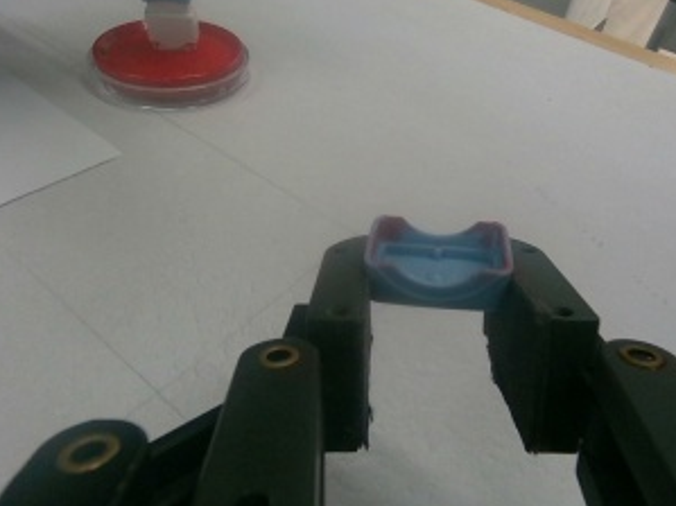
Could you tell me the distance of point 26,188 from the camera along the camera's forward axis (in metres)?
0.206

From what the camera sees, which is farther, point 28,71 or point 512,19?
point 512,19

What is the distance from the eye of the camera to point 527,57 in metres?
0.333

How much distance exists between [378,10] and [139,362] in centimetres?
32.1

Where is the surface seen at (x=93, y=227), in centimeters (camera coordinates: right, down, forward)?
(-9.1, -1.0, 19.4)

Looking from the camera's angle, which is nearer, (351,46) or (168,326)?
(168,326)

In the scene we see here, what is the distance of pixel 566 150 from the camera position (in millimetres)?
256

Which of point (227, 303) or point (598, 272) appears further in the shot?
point (598, 272)

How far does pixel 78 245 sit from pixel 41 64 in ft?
0.477

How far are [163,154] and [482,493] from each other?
0.614 feet

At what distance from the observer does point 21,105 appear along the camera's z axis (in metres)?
0.247

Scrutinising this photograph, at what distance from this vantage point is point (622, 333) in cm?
17.2

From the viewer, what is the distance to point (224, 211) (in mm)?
205

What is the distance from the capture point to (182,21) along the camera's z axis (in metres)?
0.255

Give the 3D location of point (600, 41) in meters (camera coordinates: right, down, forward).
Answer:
(0.239, -0.193, 0.424)

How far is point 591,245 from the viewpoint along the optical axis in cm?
20.4

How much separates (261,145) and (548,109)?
172 mm
